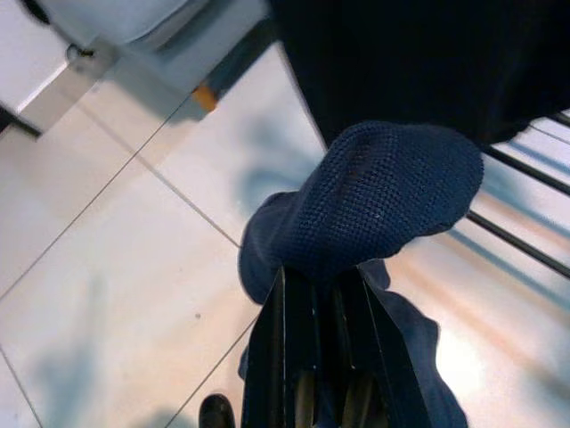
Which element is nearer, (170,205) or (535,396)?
(535,396)

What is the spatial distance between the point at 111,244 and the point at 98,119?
419 mm

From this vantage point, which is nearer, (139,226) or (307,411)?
(307,411)

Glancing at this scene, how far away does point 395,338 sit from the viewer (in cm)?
7.4

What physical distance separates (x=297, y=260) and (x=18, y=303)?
1.035 m

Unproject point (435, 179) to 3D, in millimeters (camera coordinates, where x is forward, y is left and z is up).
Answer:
(83, -35, 7)

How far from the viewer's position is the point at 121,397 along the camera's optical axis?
0.732 m

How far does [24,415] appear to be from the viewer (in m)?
0.769

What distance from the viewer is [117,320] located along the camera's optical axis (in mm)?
794

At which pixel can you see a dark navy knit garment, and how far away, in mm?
[384, 191], 79 mm

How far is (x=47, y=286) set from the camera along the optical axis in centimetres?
86.4

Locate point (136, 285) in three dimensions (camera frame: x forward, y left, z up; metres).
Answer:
(0.816, 0.334, -0.176)

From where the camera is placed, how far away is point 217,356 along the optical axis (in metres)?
0.721

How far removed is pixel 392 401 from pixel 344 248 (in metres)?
0.031

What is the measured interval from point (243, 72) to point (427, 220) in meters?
1.019

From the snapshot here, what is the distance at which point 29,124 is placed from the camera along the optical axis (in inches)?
40.79

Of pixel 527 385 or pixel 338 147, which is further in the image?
pixel 527 385

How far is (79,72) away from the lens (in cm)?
106.0
